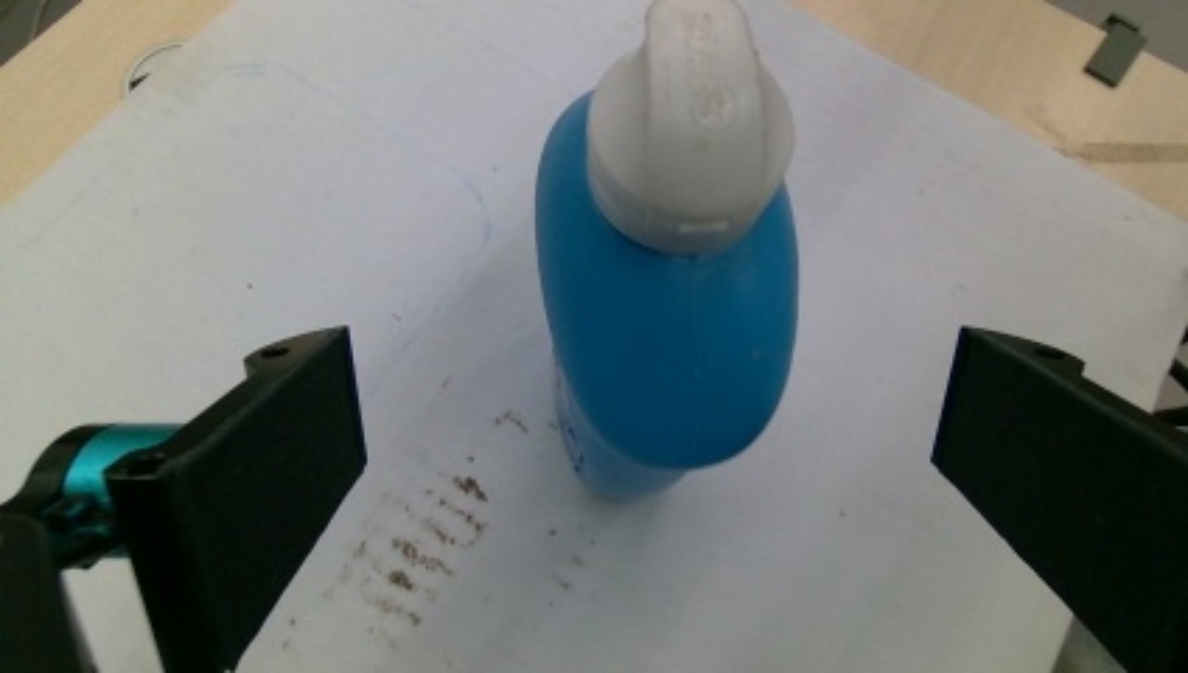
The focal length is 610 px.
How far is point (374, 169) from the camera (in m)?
0.302
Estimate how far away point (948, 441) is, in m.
0.099
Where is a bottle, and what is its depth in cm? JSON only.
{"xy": [665, 236], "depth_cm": 9.6}
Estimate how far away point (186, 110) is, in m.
0.308
